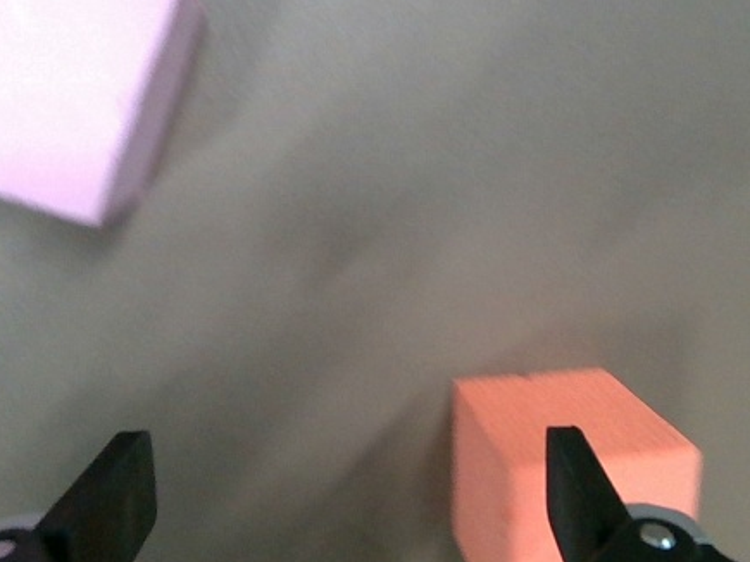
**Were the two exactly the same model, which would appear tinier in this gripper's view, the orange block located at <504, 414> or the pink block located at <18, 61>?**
the orange block

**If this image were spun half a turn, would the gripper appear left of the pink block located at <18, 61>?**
yes

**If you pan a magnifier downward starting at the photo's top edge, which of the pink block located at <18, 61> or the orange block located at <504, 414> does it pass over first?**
the pink block

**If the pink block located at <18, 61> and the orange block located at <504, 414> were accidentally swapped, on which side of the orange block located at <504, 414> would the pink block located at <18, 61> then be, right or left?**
right

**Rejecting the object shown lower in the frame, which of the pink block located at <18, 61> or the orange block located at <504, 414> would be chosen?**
the pink block

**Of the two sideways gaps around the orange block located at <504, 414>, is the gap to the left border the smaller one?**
no

